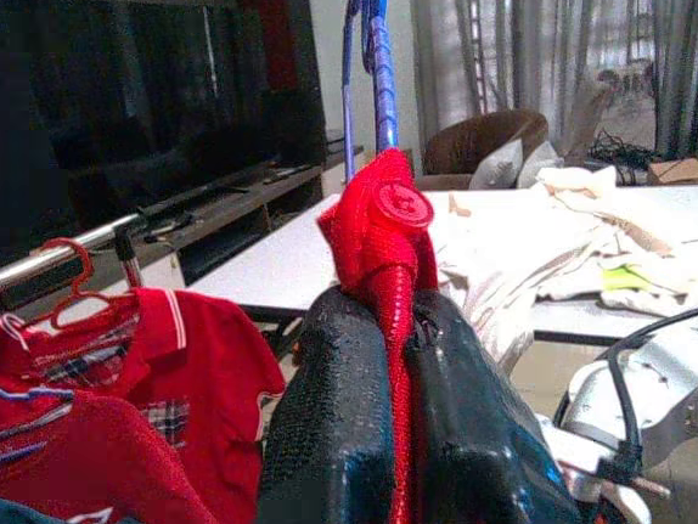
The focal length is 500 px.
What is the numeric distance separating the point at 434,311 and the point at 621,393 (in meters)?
0.274

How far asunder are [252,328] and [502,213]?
1.345ft

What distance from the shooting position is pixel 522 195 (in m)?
0.779

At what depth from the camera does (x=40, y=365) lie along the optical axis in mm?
583

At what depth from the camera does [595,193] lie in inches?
29.34

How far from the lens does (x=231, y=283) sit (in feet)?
2.917

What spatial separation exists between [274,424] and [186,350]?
2.058 feet

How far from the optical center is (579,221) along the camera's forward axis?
72.9 centimetres

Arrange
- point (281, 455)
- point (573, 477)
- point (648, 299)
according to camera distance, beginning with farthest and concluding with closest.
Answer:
point (648, 299), point (573, 477), point (281, 455)

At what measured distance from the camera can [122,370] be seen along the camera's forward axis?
602 mm

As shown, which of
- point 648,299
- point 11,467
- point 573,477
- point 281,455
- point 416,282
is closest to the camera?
point 281,455

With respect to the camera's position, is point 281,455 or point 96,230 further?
point 96,230

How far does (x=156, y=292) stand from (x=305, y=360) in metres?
0.594

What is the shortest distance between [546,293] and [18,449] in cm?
66.1

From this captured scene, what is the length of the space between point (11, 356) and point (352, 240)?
2.086 ft

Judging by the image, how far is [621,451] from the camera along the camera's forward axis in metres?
0.275

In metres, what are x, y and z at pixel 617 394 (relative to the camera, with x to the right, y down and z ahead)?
(0.163, 0.081, 0.297)

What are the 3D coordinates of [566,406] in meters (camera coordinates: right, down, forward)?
(0.143, 0.096, 0.321)

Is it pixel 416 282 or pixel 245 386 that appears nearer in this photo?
pixel 416 282

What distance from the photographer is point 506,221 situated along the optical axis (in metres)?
0.725

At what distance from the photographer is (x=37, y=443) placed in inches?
18.83

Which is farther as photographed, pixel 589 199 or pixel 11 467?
pixel 589 199

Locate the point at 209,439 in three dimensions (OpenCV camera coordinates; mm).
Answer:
(-202, 257, 698)
